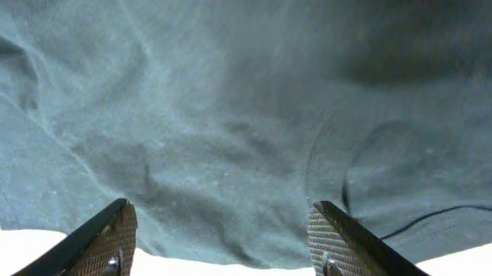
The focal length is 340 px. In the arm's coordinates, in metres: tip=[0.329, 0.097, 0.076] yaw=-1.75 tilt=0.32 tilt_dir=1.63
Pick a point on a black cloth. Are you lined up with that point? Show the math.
Black cloth: at (230, 66)
Spot straight below the gripper: (274, 87)
Error right in the image: about -0.024 m
Error up in the image: about 0.009 m
Image right, in the arm's axes = (cos(yaw), sin(yaw)) = (cos(-1.75), sin(-1.75)) = (-0.178, -0.984)
Image up, in the arm's axes = (-sin(yaw), cos(yaw)) = (0.984, -0.178)
Move = error right * image right + error up * image up = -0.024 * (-0.178, -0.984) + 0.009 * (0.984, -0.178) = (0.013, 0.022) m
New position = tip + move = (0.329, 0.097) + (0.013, 0.022) = (0.342, 0.119) m
Length of the move = sqrt(0.013^2 + 0.022^2) = 0.026 m
Lined up (within 0.02 m)? 0.026 >= 0.02, so no
